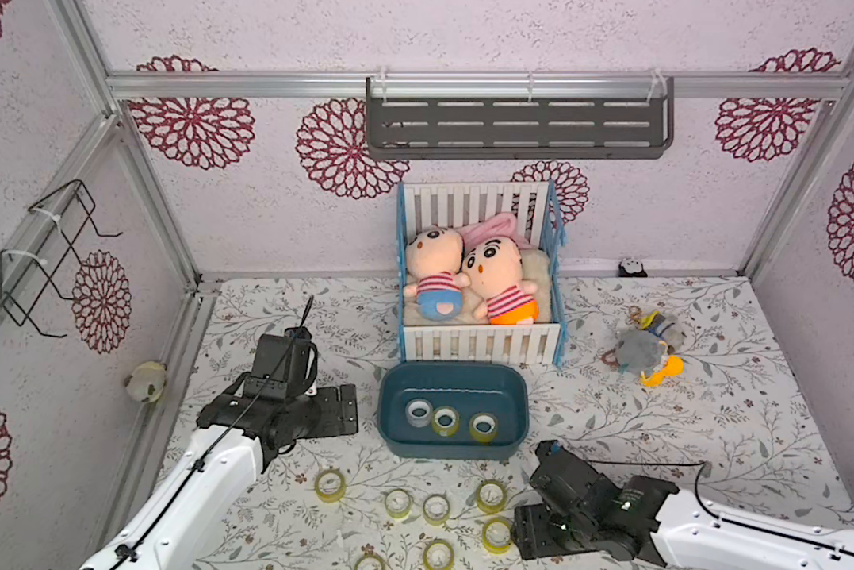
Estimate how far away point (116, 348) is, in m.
1.02
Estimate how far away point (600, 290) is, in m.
1.23
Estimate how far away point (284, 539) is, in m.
0.89
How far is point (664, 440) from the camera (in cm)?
99.9
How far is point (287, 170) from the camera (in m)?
1.09
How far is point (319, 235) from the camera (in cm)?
121.0
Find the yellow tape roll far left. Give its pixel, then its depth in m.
(330, 485), 0.945 m
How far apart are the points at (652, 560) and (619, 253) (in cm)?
79.6
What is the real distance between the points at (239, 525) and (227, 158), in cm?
63.7
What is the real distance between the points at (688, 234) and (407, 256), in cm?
59.6
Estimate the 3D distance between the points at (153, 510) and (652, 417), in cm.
81.7
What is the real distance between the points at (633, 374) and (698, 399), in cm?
12.2
